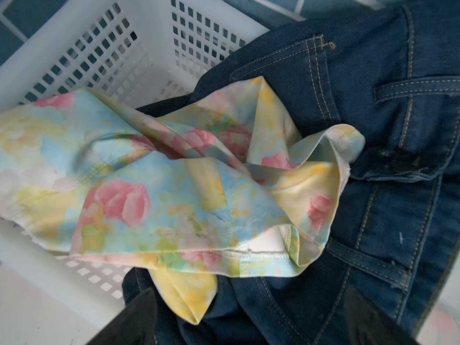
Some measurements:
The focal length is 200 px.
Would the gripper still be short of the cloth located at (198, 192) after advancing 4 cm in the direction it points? yes
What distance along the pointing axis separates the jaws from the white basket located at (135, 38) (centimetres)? 24.4 cm
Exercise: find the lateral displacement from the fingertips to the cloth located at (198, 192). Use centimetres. 3.9 cm to the left
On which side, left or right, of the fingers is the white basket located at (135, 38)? left
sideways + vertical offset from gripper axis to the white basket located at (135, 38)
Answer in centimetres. 14.0 cm to the left, 11.7 cm up
